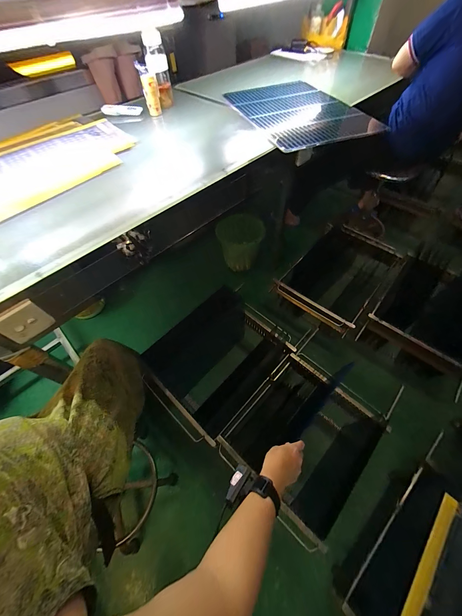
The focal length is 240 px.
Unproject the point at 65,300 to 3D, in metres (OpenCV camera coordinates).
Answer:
(-0.396, -0.018, 0.572)

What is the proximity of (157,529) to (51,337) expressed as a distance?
0.880 m

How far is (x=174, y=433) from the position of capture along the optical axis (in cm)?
99.5

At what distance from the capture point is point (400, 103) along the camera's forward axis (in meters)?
0.970

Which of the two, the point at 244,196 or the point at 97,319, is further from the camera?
the point at 97,319

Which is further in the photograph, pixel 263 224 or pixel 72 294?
pixel 263 224

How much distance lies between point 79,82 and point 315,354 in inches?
70.22

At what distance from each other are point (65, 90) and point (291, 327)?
5.491 feet

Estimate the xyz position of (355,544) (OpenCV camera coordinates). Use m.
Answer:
(0.410, 0.779, 0.789)

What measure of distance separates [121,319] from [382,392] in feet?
4.376

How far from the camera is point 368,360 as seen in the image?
3.572 feet

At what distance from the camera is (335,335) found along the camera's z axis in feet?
3.660

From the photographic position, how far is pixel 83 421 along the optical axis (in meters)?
0.438

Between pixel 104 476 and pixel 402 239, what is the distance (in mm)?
1797

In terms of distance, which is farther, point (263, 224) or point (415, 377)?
point (263, 224)

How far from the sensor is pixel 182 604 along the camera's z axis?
0.249m

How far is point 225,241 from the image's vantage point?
4.182 ft

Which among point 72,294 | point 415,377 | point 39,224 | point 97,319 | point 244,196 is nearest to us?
point 72,294

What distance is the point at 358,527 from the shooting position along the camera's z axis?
0.828 m

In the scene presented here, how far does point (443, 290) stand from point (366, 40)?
58.37 inches

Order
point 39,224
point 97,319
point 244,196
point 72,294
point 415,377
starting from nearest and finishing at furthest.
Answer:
point 72,294
point 39,224
point 244,196
point 415,377
point 97,319

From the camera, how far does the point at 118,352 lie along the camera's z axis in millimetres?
727

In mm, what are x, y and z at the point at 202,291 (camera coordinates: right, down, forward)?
(-163, -92, 1361)
